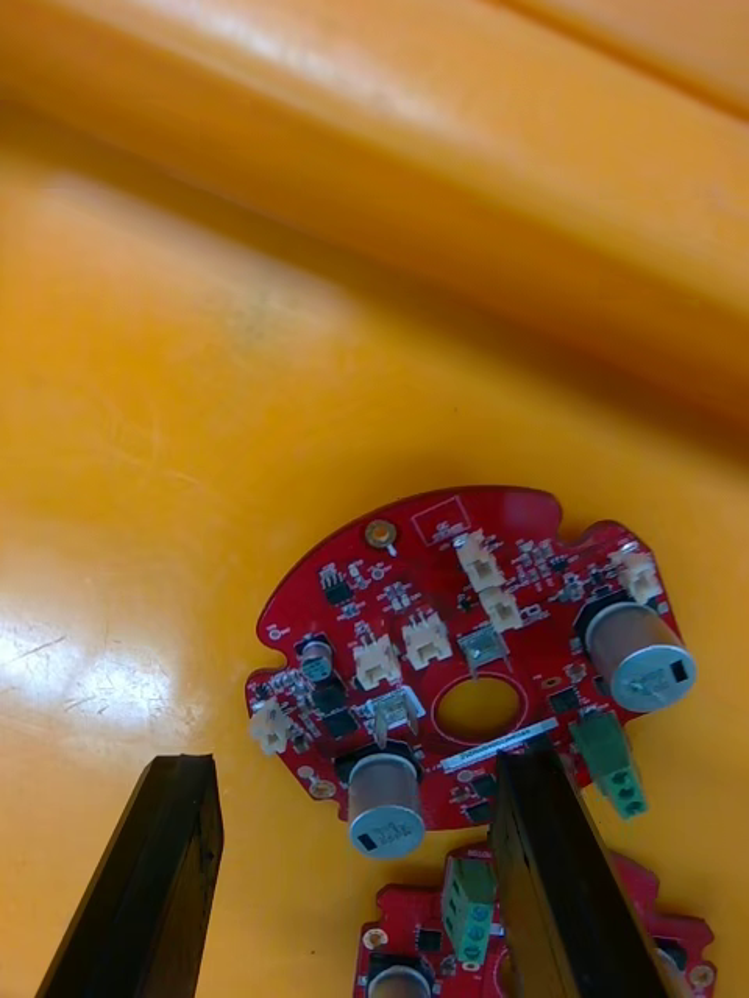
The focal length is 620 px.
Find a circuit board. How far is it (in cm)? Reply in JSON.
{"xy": [397, 612], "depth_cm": 12.3}
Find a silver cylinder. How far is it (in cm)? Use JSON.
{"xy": [383, 802], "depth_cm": 12.6}
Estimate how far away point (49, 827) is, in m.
0.158
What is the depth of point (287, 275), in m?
0.121
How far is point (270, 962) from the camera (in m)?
0.167
